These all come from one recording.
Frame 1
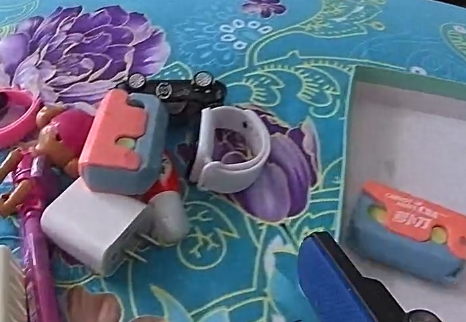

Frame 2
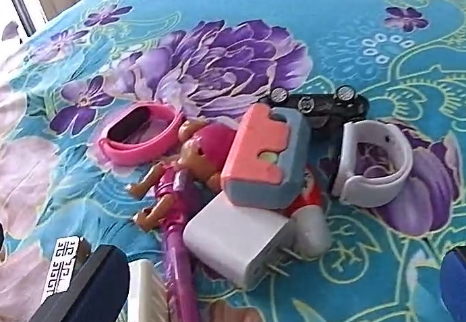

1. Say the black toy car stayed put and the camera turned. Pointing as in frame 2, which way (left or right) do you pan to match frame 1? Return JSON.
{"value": "right"}
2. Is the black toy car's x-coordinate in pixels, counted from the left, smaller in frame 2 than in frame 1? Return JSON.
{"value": "no"}
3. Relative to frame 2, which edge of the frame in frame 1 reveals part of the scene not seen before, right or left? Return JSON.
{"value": "right"}
